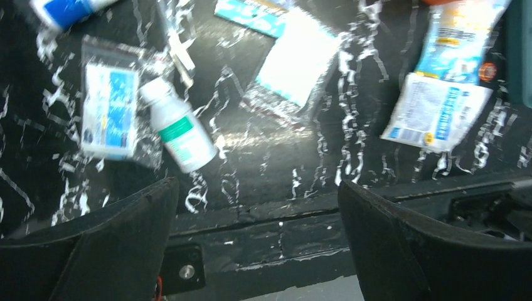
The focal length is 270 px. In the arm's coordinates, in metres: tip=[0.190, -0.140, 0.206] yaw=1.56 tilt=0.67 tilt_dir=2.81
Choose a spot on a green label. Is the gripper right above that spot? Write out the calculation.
Green label: at (182, 125)
Where the gripper would land: (220, 130)
Gap right in the picture ≈ -0.042 m
Gap up in the picture ≈ 0.014 m
Picture right, in the arm's axes = (cos(yaw), sin(yaw)) = (cos(1.56), sin(1.56)) = (0.011, 1.000)
Picture up, in the arm's axes = (-sin(yaw), cos(yaw)) = (-1.000, 0.011)
Move = gap right × picture right + gap up × picture up = -0.042 × (0.011, 1.000) + 0.014 × (-1.000, 0.011) = (-0.014, -0.042) m
Target = tip + move = (0.190, -0.140) + (-0.014, -0.042) = (0.176, -0.182) m
Distance to move = √((-0.014)² + (-0.042)²) = 0.044 m
Lined up (within 0.02 m)? 0.044 ≥ 0.02, so no
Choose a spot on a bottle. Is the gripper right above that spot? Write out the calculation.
Bottle: at (189, 145)
Where the gripper would land: (220, 130)
Gap right in the picture ≈ -0.037 m
Gap up in the picture ≈ -0.007 m
Picture right, in the arm's axes = (cos(yaw), sin(yaw)) = (cos(1.56), sin(1.56)) = (0.011, 1.000)
Picture up, in the arm's axes = (-sin(yaw), cos(yaw)) = (-1.000, 0.011)
Move = gap right × picture right + gap up × picture up = -0.037 × (0.011, 1.000) + (-0.007) × (-1.000, 0.011) = (0.007, -0.037) m
Target = tip + move = (0.190, -0.140) + (0.007, -0.037) = (0.197, -0.177) m
Distance to move = √(0.007² + (-0.037)²) = 0.038 m
Lined up (within 0.02 m)? 0.038 ≥ 0.02, so no
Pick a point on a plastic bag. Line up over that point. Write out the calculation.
Plastic bag: at (120, 66)
Where the gripper would land: (220, 130)
Gap right in the picture ≈ -0.102 m
Gap up in the picture ≈ 0.073 m
Picture right, in the arm's axes = (cos(yaw), sin(yaw)) = (cos(1.56), sin(1.56)) = (0.011, 1.000)
Picture up, in the arm's axes = (-sin(yaw), cos(yaw)) = (-1.000, 0.011)
Move = gap right × picture right + gap up × picture up = -0.102 × (0.011, 1.000) + 0.073 × (-1.000, 0.011) = (-0.074, -0.101) m
Target = tip + move = (0.190, -0.140) + (-0.074, -0.101) = (0.116, -0.241) m
Distance to move = √((-0.074)² + (-0.101)²) = 0.125 m
Lined up before the move (within 0.02 m)? 0.125 ≥ 0.02, so no
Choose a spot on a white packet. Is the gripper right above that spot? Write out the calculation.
White packet: at (440, 106)
Where the gripper would land: (220, 130)
Gap right in the picture ≈ 0.287 m
Gap up in the picture ≈ 0.028 m
Picture right, in the arm's axes = (cos(yaw), sin(yaw)) = (cos(1.56), sin(1.56)) = (0.011, 1.000)
Picture up, in the arm's axes = (-sin(yaw), cos(yaw)) = (-1.000, 0.011)
Move = gap right × picture right + gap up × picture up = 0.287 × (0.011, 1.000) + 0.028 × (-1.000, 0.011) = (-0.025, 0.287) m
Target = tip + move = (0.190, -0.140) + (-0.025, 0.287) = (0.165, 0.147) m
Distance to move = √((-0.025)² + 0.287²) = 0.288 m
Lined up (within 0.02 m)? 0.288 ≥ 0.02, so no
